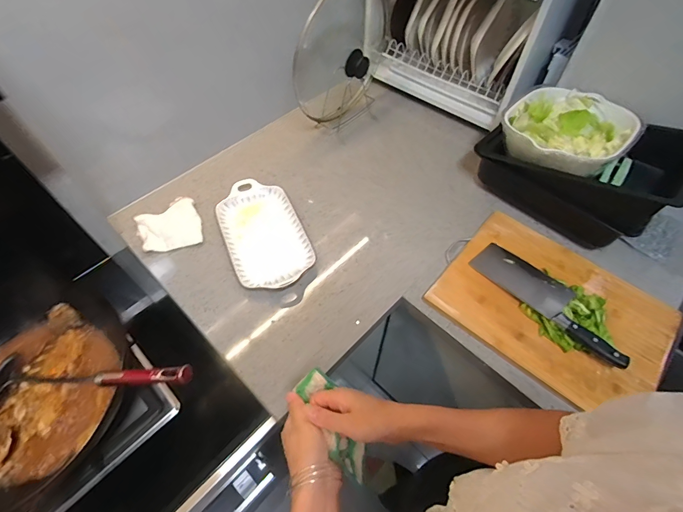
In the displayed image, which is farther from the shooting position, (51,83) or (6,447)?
(51,83)

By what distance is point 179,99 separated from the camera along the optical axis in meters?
1.036

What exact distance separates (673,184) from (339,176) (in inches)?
27.38

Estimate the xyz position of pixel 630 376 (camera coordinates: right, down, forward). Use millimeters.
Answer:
(475, 197, 597)

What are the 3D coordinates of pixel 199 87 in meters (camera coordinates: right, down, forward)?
(-0.408, -0.483, 1.040)

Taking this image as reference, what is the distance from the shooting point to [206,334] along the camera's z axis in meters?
0.658

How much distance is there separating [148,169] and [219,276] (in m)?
0.555

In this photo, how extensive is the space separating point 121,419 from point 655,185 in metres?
1.094

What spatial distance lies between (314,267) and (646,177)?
2.340ft

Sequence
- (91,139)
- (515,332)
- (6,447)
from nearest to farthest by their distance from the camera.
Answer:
(6,447) → (515,332) → (91,139)

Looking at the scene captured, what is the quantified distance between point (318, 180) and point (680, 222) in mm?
809

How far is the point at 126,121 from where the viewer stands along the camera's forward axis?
1.000m

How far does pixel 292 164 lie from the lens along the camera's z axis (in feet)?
2.973

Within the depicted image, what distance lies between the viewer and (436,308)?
2.238ft

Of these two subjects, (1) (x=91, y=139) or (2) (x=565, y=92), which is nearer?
(2) (x=565, y=92)

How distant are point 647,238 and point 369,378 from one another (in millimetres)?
920

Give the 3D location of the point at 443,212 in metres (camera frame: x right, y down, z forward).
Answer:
(0.240, -0.104, 0.855)

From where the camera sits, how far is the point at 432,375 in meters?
0.937

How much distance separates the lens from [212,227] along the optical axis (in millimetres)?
785

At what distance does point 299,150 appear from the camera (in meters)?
0.935

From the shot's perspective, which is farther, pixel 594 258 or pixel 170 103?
pixel 170 103

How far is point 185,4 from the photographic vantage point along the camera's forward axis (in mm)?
902

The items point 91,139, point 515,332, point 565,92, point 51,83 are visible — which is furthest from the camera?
point 91,139
